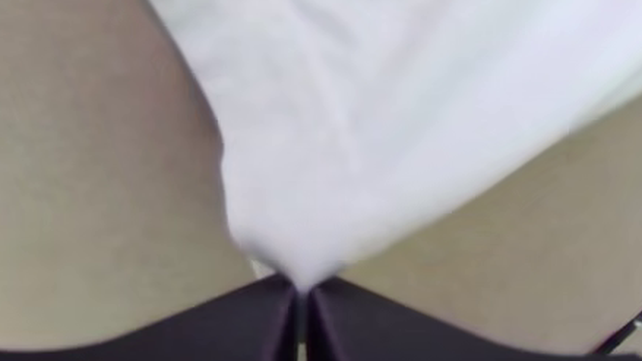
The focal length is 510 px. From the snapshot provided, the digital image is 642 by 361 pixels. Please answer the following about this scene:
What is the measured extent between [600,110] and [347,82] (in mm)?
119

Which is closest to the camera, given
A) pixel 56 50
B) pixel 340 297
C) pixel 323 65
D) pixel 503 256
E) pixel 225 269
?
pixel 340 297

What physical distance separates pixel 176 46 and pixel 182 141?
1.08 inches

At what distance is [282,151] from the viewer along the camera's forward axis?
14.2 cm

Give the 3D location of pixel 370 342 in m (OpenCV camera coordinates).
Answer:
(0.006, 0.021, 0.063)

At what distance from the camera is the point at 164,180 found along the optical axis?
14.2 centimetres

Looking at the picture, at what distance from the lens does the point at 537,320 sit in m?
0.235

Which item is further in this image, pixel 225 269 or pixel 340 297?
pixel 225 269

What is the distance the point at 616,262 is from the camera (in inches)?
9.47

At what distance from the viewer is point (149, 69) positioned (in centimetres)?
12.8

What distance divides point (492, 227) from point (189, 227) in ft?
0.381

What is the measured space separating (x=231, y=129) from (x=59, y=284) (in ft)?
0.252

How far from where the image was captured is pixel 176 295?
0.526 ft

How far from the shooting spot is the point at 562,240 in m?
0.213

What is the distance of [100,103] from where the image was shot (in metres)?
0.127

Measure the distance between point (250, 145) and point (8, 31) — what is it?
0.248 feet

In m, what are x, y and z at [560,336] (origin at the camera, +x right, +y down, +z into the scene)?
(0.134, 0.089, 0.251)

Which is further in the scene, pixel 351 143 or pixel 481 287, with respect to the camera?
pixel 481 287

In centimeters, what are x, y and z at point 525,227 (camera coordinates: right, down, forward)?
(8.6, 2.0, 20.0)

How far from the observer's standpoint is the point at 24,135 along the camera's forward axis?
12.3 cm

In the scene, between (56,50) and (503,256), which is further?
(503,256)

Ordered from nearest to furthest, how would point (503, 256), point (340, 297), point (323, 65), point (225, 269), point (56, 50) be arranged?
1. point (340, 297)
2. point (56, 50)
3. point (323, 65)
4. point (225, 269)
5. point (503, 256)
